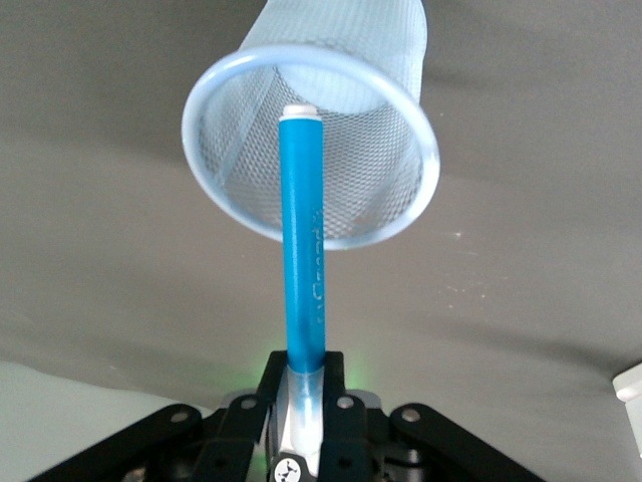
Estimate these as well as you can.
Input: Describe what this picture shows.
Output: A black gripper holds a blue marker upright in front of a pale mesh container with a round rim, against a plain greyish surface.
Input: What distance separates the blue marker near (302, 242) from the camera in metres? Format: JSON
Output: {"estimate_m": 0.136}
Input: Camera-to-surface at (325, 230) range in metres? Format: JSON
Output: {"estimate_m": 0.174}
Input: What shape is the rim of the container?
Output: The rim is round.
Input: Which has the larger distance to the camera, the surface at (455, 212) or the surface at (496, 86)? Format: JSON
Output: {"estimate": "surface at (455, 212)"}
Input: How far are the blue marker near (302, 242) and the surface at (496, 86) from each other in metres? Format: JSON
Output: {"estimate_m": 0.143}
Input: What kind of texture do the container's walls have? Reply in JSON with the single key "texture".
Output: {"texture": "mesh"}
